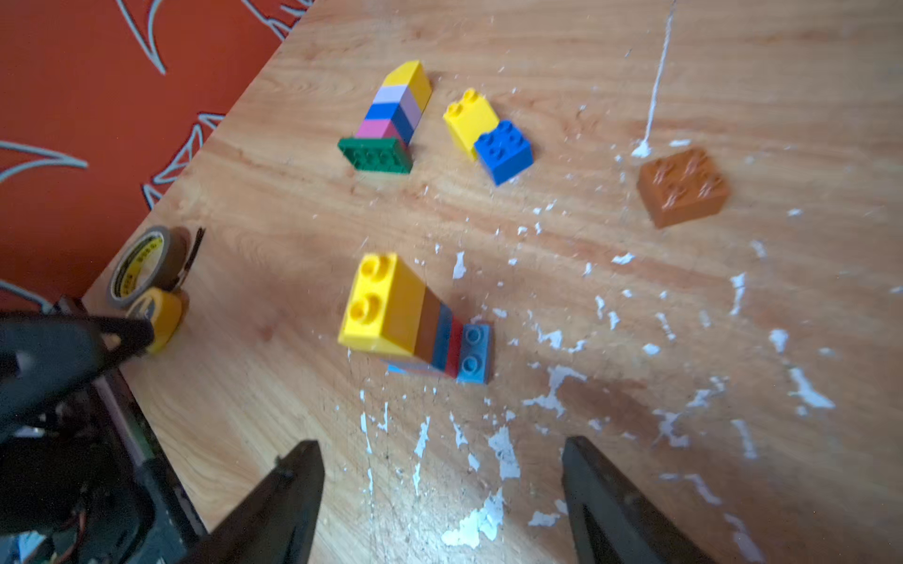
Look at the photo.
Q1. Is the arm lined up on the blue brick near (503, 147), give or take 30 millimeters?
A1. no

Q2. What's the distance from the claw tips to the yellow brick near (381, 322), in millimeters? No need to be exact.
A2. approx. 46 millimeters

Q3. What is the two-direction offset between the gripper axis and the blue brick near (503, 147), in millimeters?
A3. 43 millimeters to the right, then 62 millimeters up

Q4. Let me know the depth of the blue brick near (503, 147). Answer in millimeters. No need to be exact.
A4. approx. 229 millimeters

